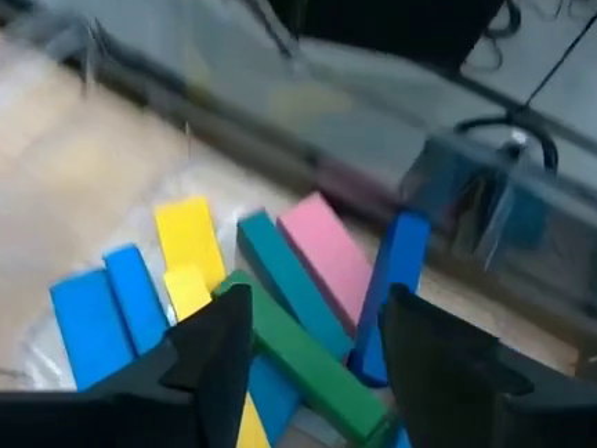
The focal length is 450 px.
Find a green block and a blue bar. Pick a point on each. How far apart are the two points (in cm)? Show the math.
Green block: pixel (336, 394), depth ≈ 17.1 cm
Blue bar: pixel (84, 304), depth ≈ 18.4 cm
Gap across the image ≈ 10.7 cm
Depth gap = 18.4 - 17.1 = 1.3 cm
Distance = √(gap across the image² + depth gap²) = √(10.7² + 1.3²) = 10.8 cm
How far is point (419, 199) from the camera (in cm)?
22.2
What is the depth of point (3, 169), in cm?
22.2
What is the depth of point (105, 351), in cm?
17.7
